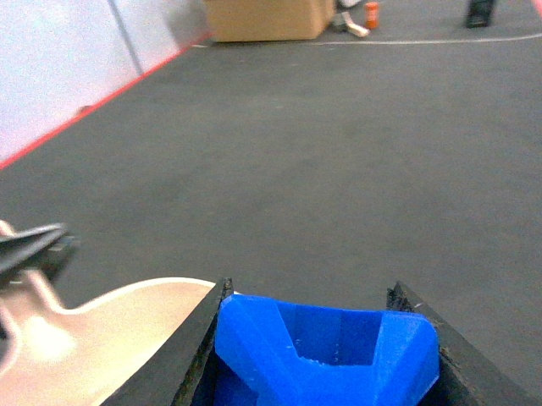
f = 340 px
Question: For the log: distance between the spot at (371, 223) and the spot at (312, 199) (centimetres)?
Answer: 12.1 cm

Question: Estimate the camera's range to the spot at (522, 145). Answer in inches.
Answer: 26.0 in

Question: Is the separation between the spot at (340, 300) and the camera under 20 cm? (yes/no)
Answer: no

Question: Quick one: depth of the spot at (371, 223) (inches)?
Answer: 21.8 in

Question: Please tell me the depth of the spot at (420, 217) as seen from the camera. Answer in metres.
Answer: 0.551 m

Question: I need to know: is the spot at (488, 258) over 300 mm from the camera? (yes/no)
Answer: yes

